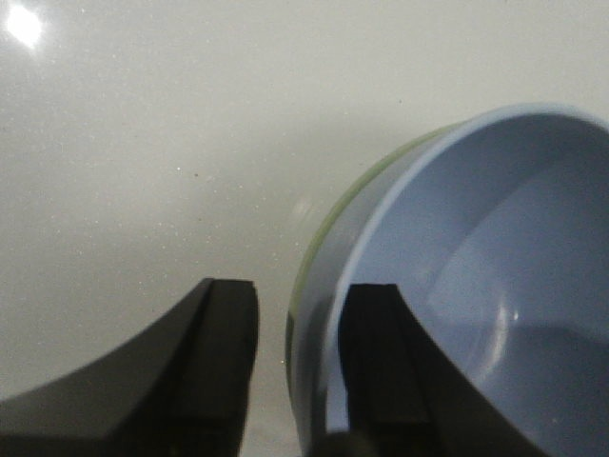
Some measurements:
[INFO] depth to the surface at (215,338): 0.090 m
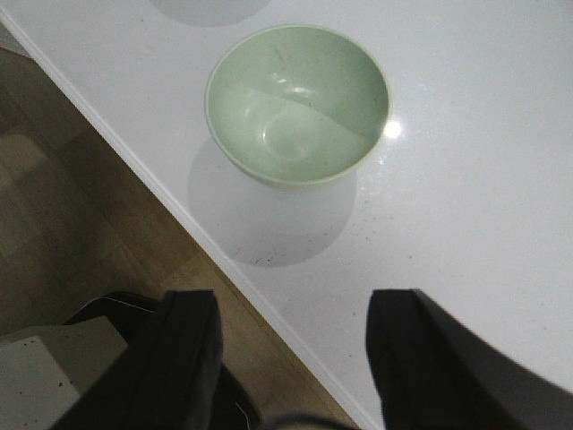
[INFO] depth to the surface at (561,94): 0.395 m
